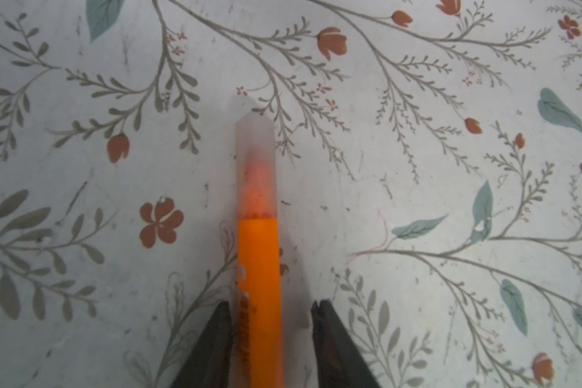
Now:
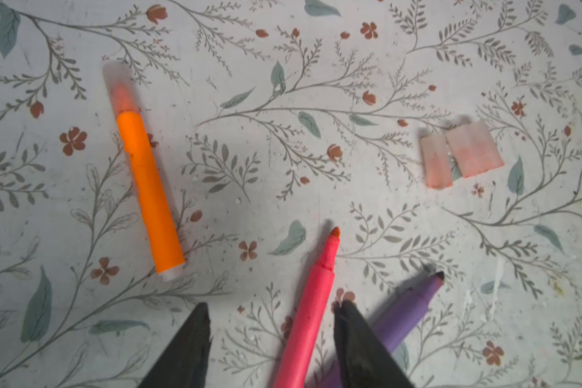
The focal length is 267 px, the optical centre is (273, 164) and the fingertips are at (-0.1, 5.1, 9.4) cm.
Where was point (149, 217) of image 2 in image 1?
out of view
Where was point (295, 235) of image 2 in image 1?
out of view
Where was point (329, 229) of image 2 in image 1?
out of view
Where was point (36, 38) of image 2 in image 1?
[148, 23]
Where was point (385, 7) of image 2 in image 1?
out of view
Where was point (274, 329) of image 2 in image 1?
out of view
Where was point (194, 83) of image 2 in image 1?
[362, 178]
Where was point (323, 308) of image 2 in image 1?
out of view
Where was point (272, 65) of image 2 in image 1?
[478, 185]
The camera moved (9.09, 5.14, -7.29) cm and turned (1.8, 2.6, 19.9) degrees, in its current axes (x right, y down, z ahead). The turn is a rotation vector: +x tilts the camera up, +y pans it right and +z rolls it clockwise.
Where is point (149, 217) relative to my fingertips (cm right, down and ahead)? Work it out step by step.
Same point in image 1: out of view, so can't triangulate
Estimated depth ~ 15.3 cm
Right of the camera ~ -7.1 cm
Down from the camera ~ 2.8 cm
Offset = (right, down, depth) - fingertips = (-7.1, 2.8, 15.3) - (-0.1, 5.1, 9.4) = (-7.0, -2.3, 5.9) cm
Would closing now pinch that exact spot? no
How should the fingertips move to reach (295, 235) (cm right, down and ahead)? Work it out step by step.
Same point in image 1: out of view, so can't triangulate
Estimated depth ~ 17.5 cm
Right of the camera ~ 1.5 cm
Down from the camera ~ 4.3 cm
Offset = (right, down, depth) - fingertips = (1.5, 4.3, 17.5) - (-0.1, 5.1, 9.4) = (1.6, -0.8, 8.1) cm
Would closing now pinch that exact spot? no
